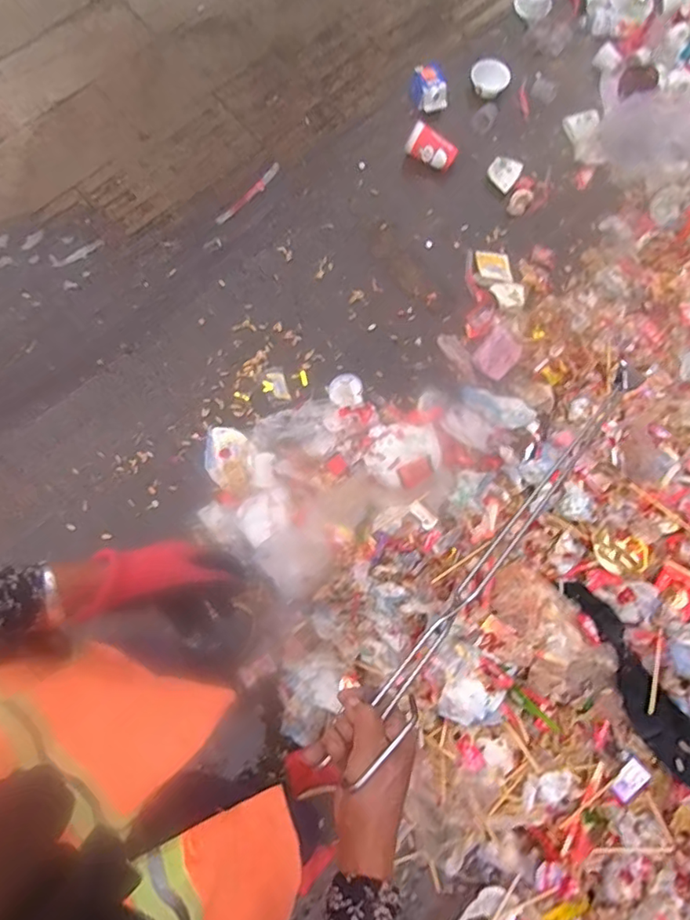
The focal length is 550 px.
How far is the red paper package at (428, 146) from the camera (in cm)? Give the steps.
Edge pixels: (408, 136), (455, 161)
Actual size ≈ 14.7 cm
Size in the image = √((455 − 408)² + (161 − 136)²) = 53 px
Distance from the camera = focal length × actual size ÷ size in the image = 550 × 14.7 ÷ 53 = 152.5 cm
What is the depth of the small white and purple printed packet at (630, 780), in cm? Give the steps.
Edge pixels: (644, 766), (614, 796)
Actual size ≈ 8.7 cm
Size in the image = √((644 − 614)² + (796 − 766)²) = 42 px
Distance from the camera = focal length × actual size ÷ size in the image = 550 × 8.7 ÷ 42 = 113.9 cm
